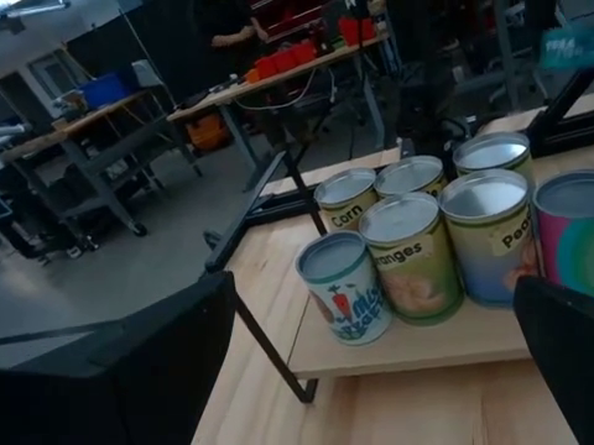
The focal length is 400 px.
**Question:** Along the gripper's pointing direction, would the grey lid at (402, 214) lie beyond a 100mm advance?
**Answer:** Yes

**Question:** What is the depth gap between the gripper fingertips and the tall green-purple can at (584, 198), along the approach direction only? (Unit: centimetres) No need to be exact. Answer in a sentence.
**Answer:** Looking down the gripper's axis, the fingertips are behind the tall green-purple can at (584, 198) by 19cm.

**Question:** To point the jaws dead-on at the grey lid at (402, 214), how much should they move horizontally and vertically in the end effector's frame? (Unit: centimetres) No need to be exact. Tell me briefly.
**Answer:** Move the gripper 3cm right and 5cm down.

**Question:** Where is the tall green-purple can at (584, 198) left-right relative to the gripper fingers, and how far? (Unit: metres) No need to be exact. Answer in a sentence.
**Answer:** Measured sideways from the fingers, the position of the tall green-purple can at (584, 198) is 0.16m right.

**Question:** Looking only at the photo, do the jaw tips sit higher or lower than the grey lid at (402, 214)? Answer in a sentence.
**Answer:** The jaw tips are lower in the photo.

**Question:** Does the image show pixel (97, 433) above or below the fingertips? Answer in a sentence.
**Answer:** Pixel (97, 433) appears below the fingertips in the image.

